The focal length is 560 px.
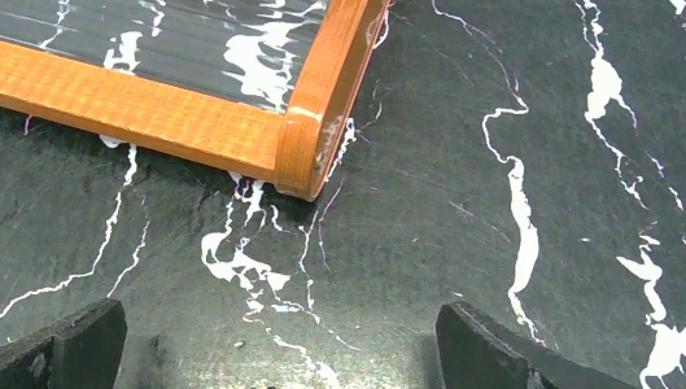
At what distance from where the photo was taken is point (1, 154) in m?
0.194

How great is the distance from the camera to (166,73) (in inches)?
8.26

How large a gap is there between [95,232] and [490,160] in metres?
0.137

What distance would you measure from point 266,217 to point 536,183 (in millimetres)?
92

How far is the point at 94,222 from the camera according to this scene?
0.183m

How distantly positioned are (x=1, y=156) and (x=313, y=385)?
13.6 cm

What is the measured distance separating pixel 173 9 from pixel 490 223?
5.74 inches

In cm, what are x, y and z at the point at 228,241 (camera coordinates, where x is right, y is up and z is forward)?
(-3.8, -1.6, 18.2)

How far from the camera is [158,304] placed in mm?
171

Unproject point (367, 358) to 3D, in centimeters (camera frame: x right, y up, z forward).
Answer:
(0.7, -4.9, 16.7)

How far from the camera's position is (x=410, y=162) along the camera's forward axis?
7.80 inches

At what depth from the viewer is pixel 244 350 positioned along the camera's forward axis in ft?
0.544

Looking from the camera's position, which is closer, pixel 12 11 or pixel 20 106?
pixel 20 106

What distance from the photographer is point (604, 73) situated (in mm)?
219

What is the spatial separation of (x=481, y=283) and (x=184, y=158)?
108 millimetres

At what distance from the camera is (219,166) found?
6.89 inches

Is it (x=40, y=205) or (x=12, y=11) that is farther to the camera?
(x=12, y=11)

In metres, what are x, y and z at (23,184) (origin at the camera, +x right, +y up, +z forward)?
(-0.111, 0.004, 0.188)

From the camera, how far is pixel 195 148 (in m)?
0.171

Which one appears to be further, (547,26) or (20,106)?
(547,26)

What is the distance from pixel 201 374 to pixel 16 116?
12.0 cm
